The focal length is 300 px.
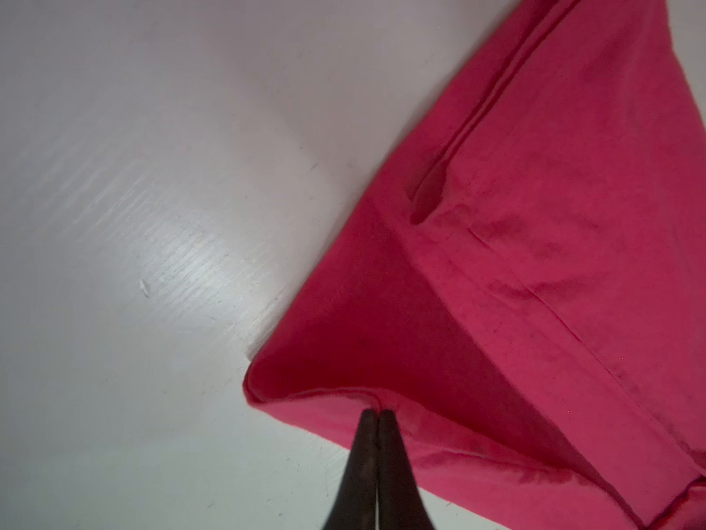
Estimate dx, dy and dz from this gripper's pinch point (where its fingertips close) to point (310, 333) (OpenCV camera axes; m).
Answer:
(-0.027, -0.017, 0.060)

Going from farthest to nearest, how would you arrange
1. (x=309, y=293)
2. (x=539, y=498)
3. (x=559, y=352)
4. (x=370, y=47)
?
(x=539, y=498)
(x=559, y=352)
(x=309, y=293)
(x=370, y=47)

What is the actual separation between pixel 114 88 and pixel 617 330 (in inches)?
10.96

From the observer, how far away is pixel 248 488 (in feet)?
0.619

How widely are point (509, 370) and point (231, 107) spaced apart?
0.647 ft

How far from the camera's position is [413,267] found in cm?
14.9

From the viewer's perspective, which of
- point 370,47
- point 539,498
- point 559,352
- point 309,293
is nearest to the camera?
point 370,47

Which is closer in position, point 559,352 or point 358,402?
point 358,402

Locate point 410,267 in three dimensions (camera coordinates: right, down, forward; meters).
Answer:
(0.030, 0.001, 0.149)

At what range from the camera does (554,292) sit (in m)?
0.157

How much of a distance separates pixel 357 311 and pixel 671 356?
23.1 cm

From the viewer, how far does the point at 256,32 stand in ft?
0.357

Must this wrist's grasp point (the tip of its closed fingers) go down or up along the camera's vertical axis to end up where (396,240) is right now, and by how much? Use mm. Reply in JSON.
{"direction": "up", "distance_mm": 61}

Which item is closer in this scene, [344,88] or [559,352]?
[344,88]

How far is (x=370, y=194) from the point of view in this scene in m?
0.134

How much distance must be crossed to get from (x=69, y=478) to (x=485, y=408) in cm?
23.4

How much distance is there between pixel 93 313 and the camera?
13.8cm

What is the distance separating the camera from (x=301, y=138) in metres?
0.123

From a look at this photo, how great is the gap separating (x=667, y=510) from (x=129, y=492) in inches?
18.25

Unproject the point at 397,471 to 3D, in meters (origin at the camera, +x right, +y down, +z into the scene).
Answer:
(0.011, 0.045, 0.069)

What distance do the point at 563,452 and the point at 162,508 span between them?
0.272m

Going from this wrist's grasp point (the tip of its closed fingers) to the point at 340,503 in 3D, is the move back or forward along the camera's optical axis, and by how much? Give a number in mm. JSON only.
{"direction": "back", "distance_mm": 33}

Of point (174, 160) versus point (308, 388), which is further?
point (308, 388)

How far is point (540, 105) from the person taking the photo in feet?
0.408

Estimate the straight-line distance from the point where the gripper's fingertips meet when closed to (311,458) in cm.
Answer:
11.7

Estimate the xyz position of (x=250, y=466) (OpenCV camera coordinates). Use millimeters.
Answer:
(-60, 112, 183)

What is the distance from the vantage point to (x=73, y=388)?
14.9cm
